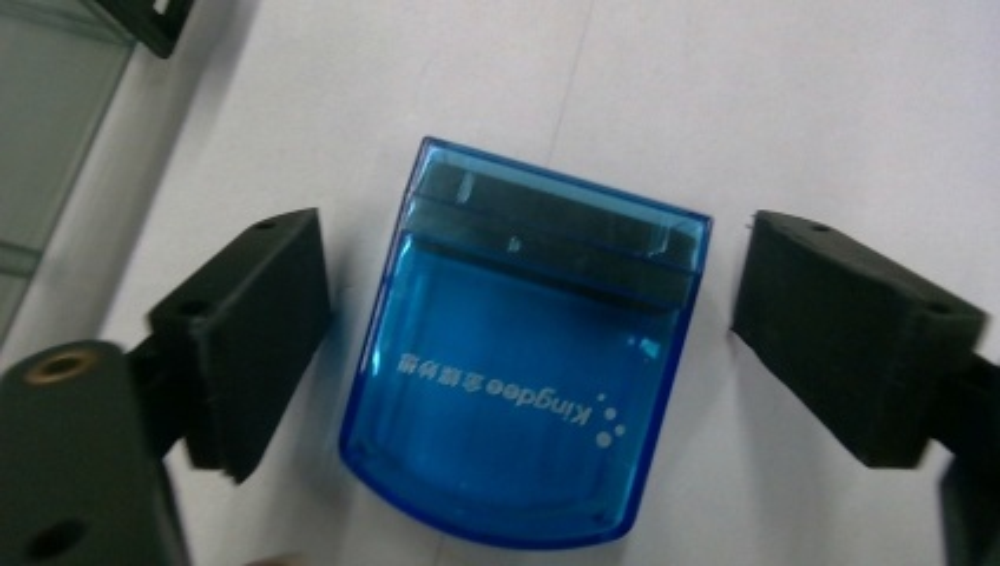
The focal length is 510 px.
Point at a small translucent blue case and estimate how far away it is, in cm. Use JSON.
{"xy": [543, 277], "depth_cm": 8.3}
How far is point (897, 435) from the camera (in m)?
0.06
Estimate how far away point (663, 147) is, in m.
0.11
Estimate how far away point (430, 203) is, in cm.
8.3
